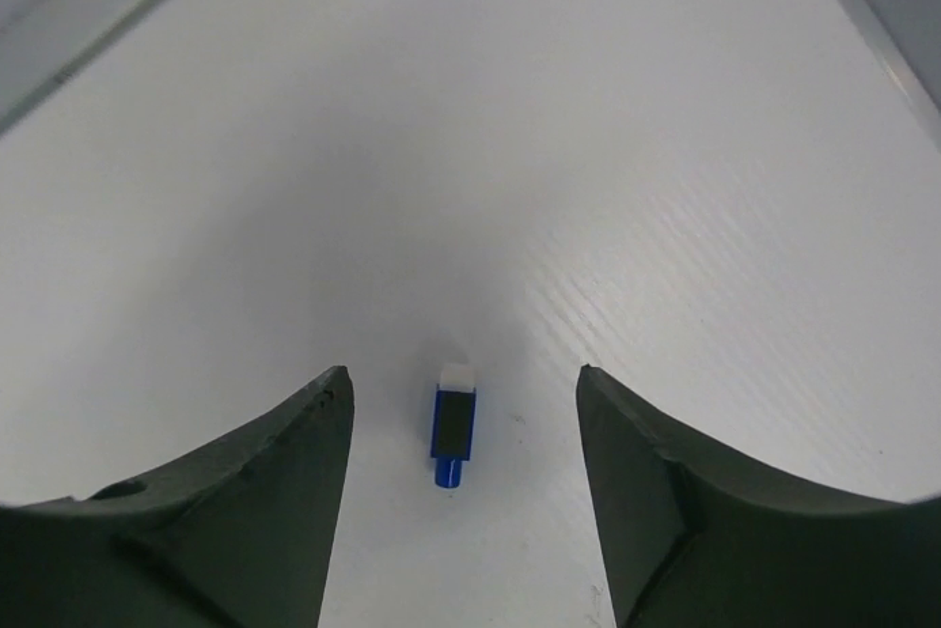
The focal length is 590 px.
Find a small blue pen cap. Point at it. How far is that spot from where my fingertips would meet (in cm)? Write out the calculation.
Where the fingertips would meet: pixel (467, 377), depth ≈ 14.9 cm
Small blue pen cap: pixel (452, 424), depth ≈ 19.7 cm
Forward = object depth − fingertip depth = 19.7 − 14.9 = 4.8 cm
Right of the fingertips ≈ -0.5 cm
Down from the fingertips ≈ 2.2 cm
Total distance = √(forward² + right² + down²) = √(4.8² + (-0.5)² + 2.2²) = 5.3 cm
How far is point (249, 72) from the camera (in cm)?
20.0
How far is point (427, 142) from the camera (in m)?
0.204
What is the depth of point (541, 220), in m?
0.207
